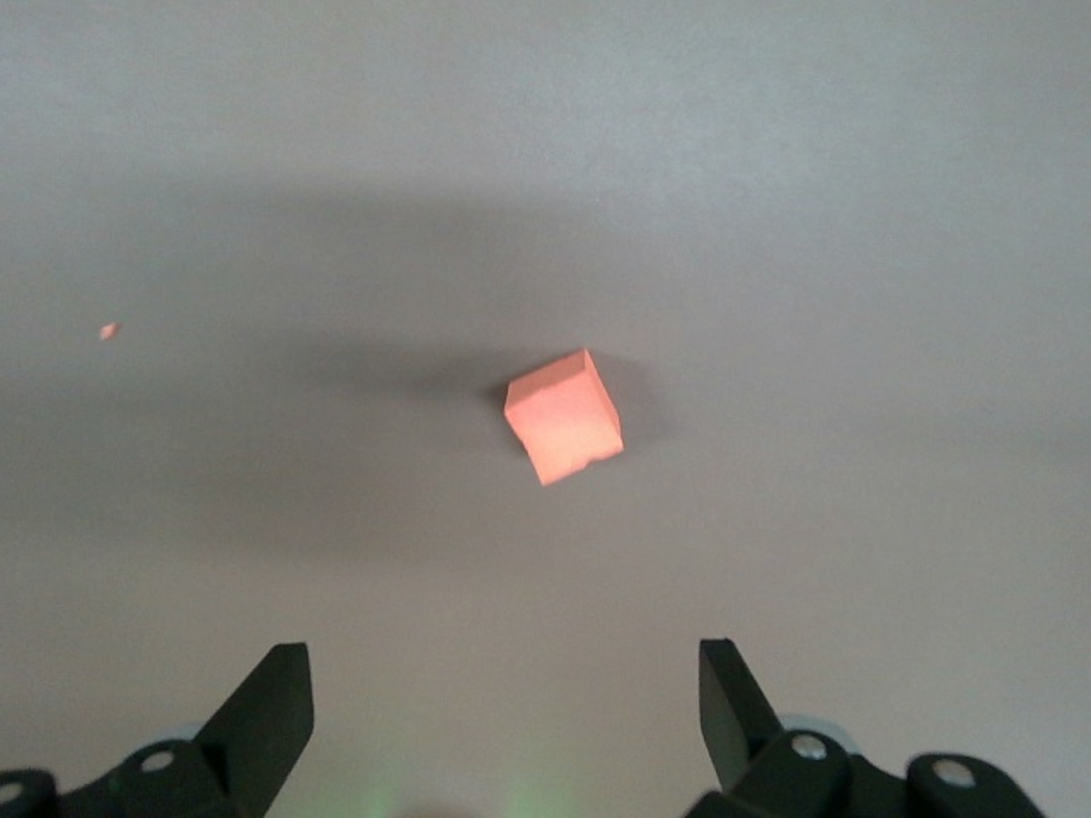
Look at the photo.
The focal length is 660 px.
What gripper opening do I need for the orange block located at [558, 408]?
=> 6.5 centimeters
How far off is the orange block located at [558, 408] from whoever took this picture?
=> 43.6 centimeters
